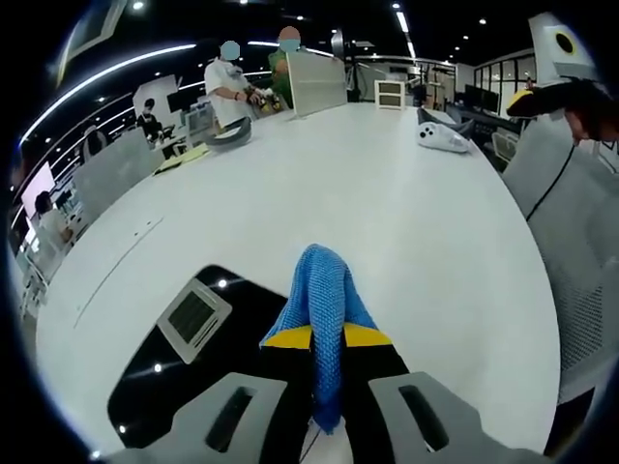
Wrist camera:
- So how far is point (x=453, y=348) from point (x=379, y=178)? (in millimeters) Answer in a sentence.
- From point (x=453, y=348) to point (x=379, y=178) it is 253 millimeters.
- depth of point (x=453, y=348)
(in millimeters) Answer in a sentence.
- In camera coordinates, point (x=453, y=348) has a depth of 105 millimeters.
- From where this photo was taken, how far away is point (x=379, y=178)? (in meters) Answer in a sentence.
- The depth of point (x=379, y=178) is 0.295 meters.
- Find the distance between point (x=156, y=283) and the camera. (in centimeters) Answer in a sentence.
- The distance between the lens and point (x=156, y=283) is 17.6 centimeters.
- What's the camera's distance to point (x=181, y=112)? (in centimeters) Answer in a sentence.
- The range from the camera to point (x=181, y=112) is 256.8 centimeters.
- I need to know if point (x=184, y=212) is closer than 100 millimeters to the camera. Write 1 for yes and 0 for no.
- 0
